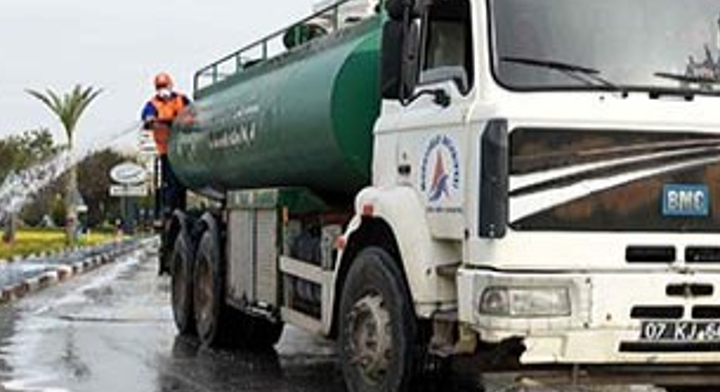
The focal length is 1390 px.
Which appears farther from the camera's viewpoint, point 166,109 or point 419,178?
point 166,109

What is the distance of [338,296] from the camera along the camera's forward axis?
919cm

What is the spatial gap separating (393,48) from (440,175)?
3.18 feet

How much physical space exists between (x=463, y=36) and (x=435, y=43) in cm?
28

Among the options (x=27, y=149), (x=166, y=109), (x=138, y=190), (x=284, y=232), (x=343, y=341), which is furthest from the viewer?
(x=27, y=149)

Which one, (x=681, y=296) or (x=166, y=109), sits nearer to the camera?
(x=681, y=296)

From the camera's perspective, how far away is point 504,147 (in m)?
7.28

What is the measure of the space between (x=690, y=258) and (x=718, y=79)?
1.12 metres

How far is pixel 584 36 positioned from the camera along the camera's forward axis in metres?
7.80

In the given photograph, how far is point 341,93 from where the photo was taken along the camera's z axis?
9284 millimetres

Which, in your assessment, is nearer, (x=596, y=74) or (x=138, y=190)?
(x=596, y=74)

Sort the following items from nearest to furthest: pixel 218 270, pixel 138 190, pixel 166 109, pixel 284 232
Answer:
1. pixel 284 232
2. pixel 218 270
3. pixel 166 109
4. pixel 138 190

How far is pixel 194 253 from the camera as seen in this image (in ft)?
45.9

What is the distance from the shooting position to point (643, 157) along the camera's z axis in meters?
7.48

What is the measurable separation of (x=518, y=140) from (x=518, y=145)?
3 cm

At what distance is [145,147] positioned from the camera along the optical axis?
58.9 ft

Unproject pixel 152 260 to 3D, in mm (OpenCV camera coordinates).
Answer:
(-5467, 1710, 36907)

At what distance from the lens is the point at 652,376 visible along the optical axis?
25.0 feet

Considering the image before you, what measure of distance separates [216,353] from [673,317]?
20.9ft

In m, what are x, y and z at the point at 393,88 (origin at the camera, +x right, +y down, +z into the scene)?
(0.20, -0.66, 8.53)

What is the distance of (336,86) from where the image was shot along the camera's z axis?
9.34m

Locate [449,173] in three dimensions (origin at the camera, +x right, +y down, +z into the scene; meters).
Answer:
(0.51, -0.13, 7.80)

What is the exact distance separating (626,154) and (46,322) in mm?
10702
